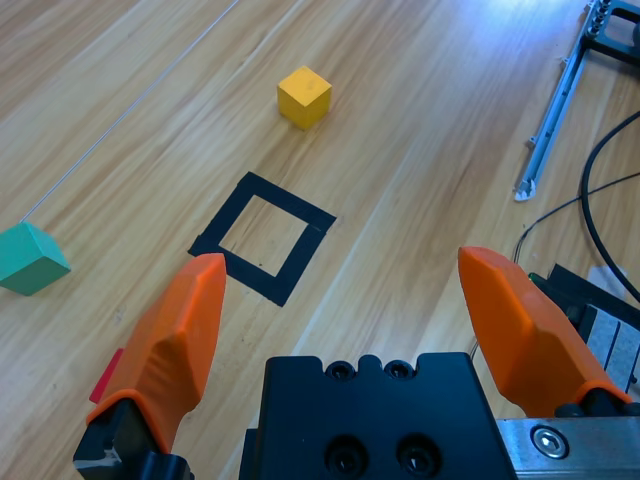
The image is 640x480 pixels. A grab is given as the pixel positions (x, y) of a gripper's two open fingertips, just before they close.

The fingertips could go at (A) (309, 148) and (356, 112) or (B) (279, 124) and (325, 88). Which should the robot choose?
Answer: B

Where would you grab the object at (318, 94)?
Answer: [[263, 111], [345, 112]]

